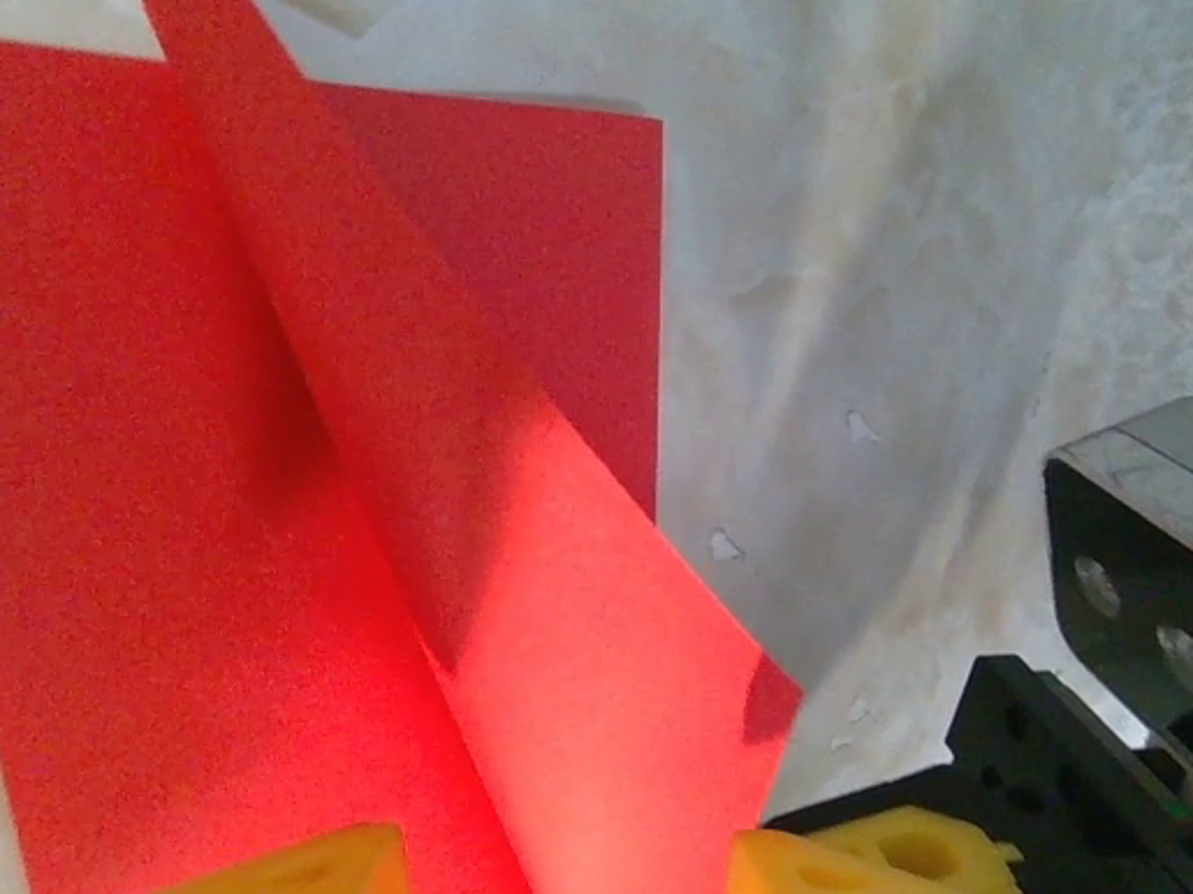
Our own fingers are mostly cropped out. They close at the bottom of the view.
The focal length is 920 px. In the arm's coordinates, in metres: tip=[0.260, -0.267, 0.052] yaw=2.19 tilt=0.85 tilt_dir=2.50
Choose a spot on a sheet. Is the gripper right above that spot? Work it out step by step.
Sheet: pixel (529, 672)
Spot straight below the gripper: (355, 760)
Error right in the image ≈ 0.009 m
Error up in the image ≈ 0.016 m
Image right, in the arm's axes = (cos(yaw), sin(yaw)) = (cos(2.19), sin(2.19)) = (-0.580, 0.814)
Image up, in the arm's axes = (-sin(yaw), cos(yaw)) = (-0.814, -0.580)
Move = error right × image right + error up × image up = 0.009 × (-0.580, 0.814) + 0.016 × (-0.814, -0.580) = (-0.018, -0.002) m
Goal = tip + move = (0.260, -0.267) + (-0.018, -0.002) = (0.242, -0.269) m
Length of the move = √((-0.018)² + (-0.002)²) = 0.018 m
Lined up (within 0.02 m)? 0.018 < 0.02, so yes
